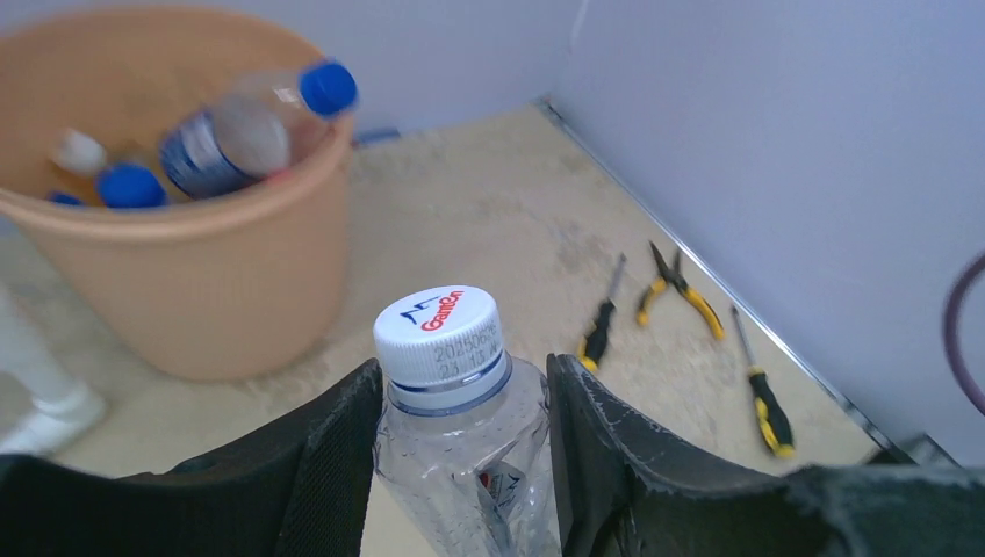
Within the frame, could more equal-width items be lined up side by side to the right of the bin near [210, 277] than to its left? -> Yes.
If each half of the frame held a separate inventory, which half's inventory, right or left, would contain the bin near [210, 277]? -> Left.
